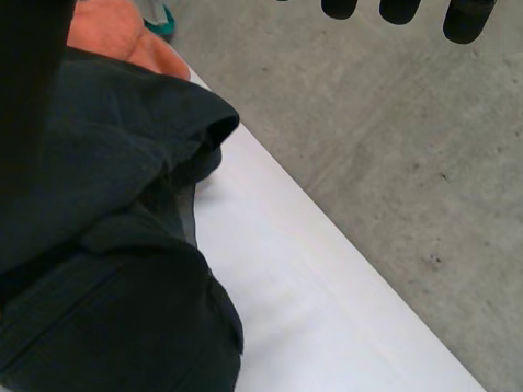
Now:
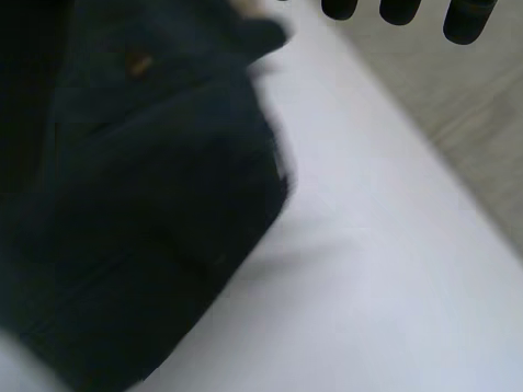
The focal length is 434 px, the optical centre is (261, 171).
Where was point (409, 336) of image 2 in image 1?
[294, 373]
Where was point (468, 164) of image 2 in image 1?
[342, 207]
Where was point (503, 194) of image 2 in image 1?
[373, 231]
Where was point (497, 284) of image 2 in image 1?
[374, 313]
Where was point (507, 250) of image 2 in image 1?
[381, 281]
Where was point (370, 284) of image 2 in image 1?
[254, 327]
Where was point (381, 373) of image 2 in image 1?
out of view
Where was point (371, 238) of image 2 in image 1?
[253, 283]
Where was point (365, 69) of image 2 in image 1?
[245, 127]
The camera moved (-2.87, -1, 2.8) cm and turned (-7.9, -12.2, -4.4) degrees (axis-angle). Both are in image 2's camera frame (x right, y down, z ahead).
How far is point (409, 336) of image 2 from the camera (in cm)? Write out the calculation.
In image 1: (294, 373)
Lens distortion: small
Without the rotation = (294, 373) rotated by (7.9, 12.2, 4.4) degrees = (372, 315)
Disparity in x = 372 − 409 = -37 px
Pixels from centre = 372 − 261 = 111 px
Depth = (focal length × move right − pixels from centre × move ahead) ÷ disparity = (434 × (-2.87) − 111 × 2.8) ÷ (-37) = (-1245.58 − 310.8) ÷ (-37) = -1556.38 ÷ (-37) = 42.1 cm
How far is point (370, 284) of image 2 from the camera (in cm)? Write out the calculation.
In image 1: (254, 327)
Lens distortion: small
Without the rotation = (254, 327) rotated by (7.9, 12.2, 4.4) degrees = (336, 267)
Disparity in x = 336 − 370 = -34 px
Pixels from centre = 336 − 261 = 75 px
Depth = (focal length × move right − pixels from centre × move ahead) ÷ disparity = (434 × (-2.87) − 75 × 2.8) ÷ (-34) = (-1245.58 − 210) ÷ (-34) = -1455.58 ÷ (-34) = 42.8 cm
